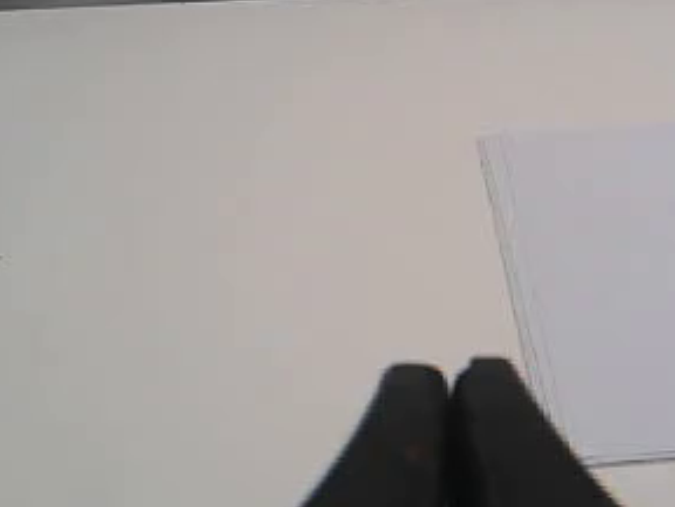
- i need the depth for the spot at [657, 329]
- 41.5 cm
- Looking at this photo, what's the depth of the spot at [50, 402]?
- 41.4 cm
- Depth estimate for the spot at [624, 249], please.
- 45.5 cm
